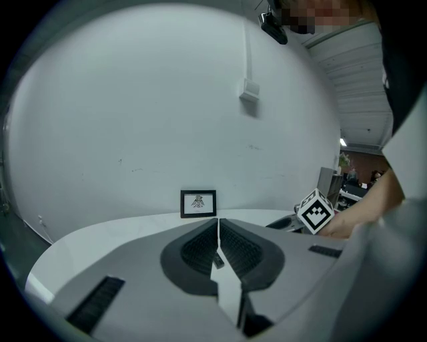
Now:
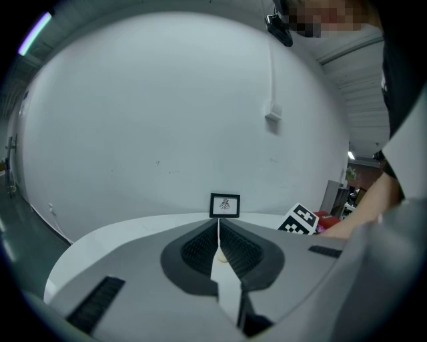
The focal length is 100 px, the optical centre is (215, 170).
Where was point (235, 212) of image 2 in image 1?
[211, 210]
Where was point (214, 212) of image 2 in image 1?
[186, 212]
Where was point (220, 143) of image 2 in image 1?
[185, 132]
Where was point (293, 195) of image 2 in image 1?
[279, 186]
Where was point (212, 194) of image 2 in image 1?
[182, 192]
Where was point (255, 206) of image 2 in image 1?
[235, 201]
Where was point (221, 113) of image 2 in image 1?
[185, 97]
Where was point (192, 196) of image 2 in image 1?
[160, 195]
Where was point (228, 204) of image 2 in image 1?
[202, 202]
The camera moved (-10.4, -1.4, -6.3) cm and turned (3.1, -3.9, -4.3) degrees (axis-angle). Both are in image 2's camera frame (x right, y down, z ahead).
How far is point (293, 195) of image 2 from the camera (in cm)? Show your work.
Same point in image 1: (279, 186)
Lens distortion: too large to triangulate
Depth ≈ 61.4 cm
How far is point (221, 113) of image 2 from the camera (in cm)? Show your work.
Same point in image 1: (185, 97)
Lens distortion: too large to triangulate
Depth ≈ 42.7 cm
